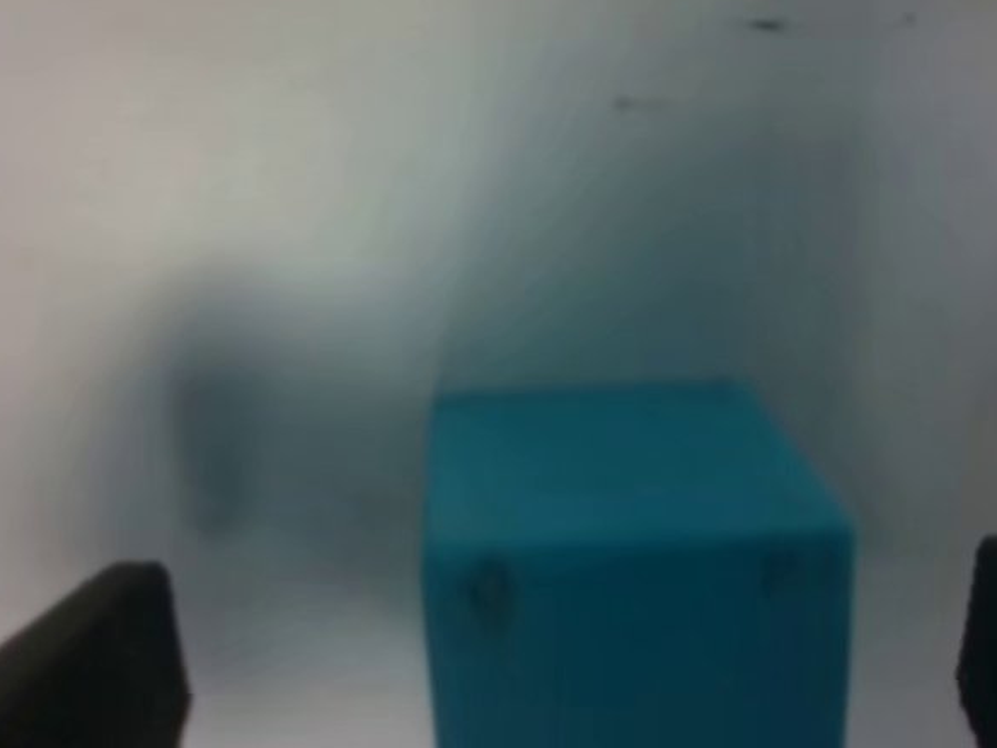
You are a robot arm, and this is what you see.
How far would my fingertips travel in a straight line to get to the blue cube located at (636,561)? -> 2.5cm
